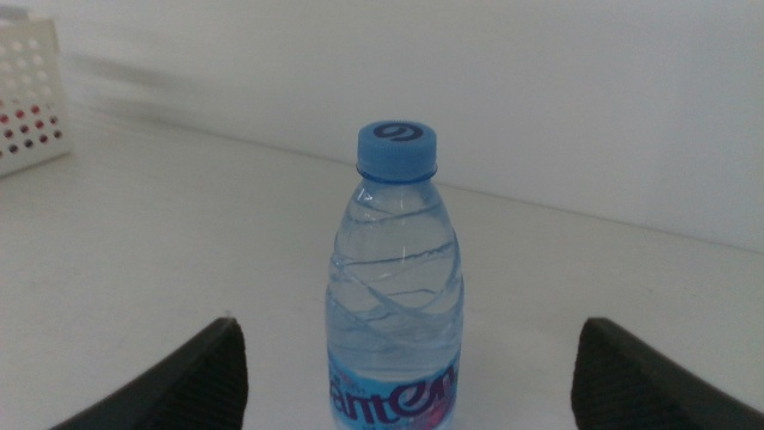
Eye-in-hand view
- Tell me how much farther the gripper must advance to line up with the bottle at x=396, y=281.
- 9.7 centimeters
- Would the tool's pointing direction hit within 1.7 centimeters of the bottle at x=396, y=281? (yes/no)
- No
